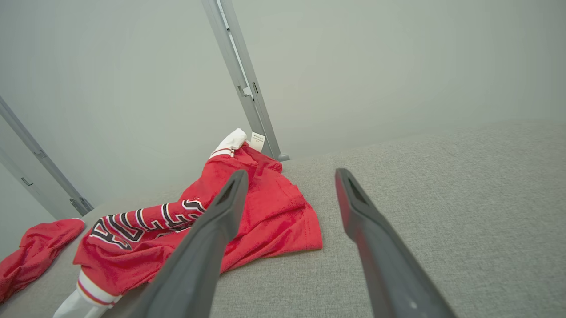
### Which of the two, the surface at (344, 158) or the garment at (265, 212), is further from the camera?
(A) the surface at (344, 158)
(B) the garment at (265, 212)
A

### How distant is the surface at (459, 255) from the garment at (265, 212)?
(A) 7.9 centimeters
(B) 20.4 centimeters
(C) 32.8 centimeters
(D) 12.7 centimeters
B

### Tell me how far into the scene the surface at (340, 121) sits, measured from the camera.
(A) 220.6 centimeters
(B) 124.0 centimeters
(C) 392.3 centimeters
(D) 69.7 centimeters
D

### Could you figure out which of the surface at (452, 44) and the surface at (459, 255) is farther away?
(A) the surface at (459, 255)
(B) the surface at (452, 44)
B

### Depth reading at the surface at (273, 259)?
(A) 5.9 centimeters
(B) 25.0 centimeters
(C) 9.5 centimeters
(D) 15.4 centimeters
B

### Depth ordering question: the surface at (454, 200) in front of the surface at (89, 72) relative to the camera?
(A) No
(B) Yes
B

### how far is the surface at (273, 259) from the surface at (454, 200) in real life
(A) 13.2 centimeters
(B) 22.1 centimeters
B

